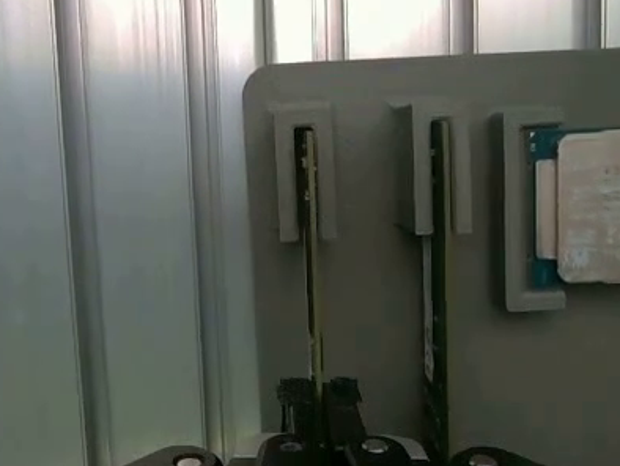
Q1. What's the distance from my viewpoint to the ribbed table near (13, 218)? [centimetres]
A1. 19.0 centimetres

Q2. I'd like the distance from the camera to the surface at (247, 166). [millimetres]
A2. 185 millimetres

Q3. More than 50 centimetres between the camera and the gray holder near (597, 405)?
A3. no

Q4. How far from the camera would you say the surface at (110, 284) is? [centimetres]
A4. 19.4 centimetres

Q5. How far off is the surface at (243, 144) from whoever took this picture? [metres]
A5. 0.190 metres

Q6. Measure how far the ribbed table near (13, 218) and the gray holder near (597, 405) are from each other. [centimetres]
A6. 19.2 centimetres

